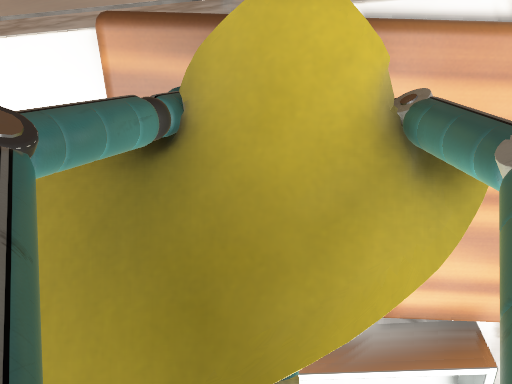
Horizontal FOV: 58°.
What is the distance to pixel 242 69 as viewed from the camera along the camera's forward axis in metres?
0.128

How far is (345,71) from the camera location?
0.406ft

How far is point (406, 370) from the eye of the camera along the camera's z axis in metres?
0.339

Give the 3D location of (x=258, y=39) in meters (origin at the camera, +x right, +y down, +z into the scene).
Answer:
(0.001, -0.042, 0.128)

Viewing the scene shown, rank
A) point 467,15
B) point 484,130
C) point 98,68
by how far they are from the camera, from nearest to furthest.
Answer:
point 484,130 < point 467,15 < point 98,68

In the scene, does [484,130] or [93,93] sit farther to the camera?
[93,93]

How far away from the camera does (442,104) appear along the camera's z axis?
0.401ft

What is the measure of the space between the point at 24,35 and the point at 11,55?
15mm

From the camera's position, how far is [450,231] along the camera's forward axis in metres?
0.121

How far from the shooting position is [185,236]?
4.75 inches

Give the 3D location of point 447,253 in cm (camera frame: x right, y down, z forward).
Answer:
(4.9, 1.6, 11.9)

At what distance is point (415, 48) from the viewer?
0.793ft

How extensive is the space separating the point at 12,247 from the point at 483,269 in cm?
32.3

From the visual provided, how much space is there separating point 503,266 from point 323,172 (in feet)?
0.177

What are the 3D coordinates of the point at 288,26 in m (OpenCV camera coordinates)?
(0.009, -0.045, 0.127)

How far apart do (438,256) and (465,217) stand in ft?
0.048

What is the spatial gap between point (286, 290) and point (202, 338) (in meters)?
0.023

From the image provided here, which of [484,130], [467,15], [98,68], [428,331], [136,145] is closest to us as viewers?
[484,130]

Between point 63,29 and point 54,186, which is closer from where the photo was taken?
point 54,186

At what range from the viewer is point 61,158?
0.100 metres

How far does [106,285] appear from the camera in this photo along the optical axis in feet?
0.395

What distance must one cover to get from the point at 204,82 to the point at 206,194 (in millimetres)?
33

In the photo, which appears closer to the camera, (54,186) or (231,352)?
(231,352)
